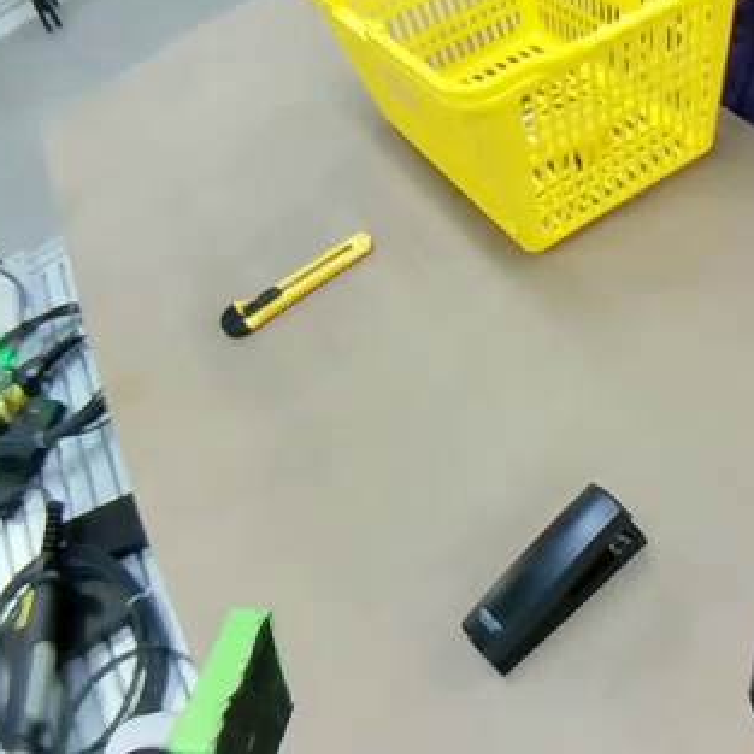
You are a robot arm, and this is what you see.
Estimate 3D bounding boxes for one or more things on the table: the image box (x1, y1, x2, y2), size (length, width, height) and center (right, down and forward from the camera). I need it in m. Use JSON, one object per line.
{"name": "black stapler", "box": [463, 484, 646, 675], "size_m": [0.112, 0.035, 0.053], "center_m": [0.100, 0.120, 0.479]}

